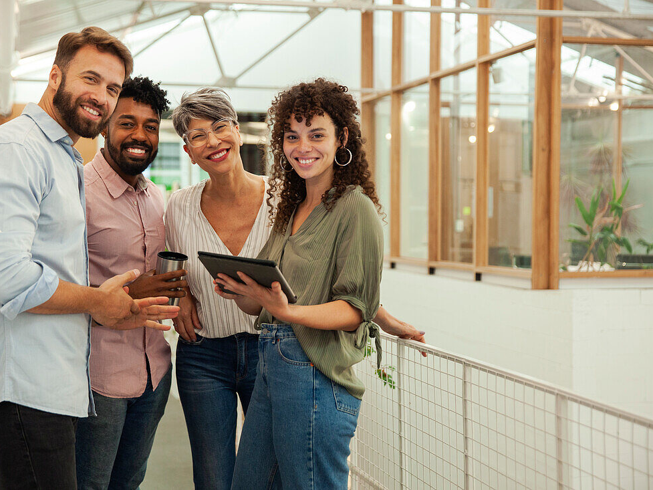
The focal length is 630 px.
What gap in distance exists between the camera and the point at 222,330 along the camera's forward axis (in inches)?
80.9

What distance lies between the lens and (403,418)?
2408 mm

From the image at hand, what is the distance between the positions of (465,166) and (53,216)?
5866 mm

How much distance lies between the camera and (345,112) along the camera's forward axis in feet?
5.55

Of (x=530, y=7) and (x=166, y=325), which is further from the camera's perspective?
(x=530, y=7)

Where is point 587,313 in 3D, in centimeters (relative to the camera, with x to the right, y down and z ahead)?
(209, 55, 514)

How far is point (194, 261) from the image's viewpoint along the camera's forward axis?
2.09 metres

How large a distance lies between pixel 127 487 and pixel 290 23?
403 inches

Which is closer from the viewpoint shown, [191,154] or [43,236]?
[43,236]

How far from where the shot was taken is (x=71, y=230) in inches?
60.1

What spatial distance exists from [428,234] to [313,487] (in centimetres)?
602

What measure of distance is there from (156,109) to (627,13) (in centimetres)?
422

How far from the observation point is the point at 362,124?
364 inches

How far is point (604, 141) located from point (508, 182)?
90 cm

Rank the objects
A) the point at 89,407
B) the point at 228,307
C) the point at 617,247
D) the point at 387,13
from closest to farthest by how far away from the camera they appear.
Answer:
the point at 89,407 < the point at 228,307 < the point at 617,247 < the point at 387,13

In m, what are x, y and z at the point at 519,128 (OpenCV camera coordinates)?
(1.81, -1.10, 6.01)

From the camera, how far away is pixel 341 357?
1.60 meters

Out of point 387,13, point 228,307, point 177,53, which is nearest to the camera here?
point 228,307

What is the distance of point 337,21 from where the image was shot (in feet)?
32.9

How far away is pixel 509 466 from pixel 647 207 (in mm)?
2618

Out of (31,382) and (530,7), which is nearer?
(31,382)

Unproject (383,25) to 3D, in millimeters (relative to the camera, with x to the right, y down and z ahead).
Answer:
(778, -3016, 8724)

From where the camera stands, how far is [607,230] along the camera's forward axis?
5.73 meters
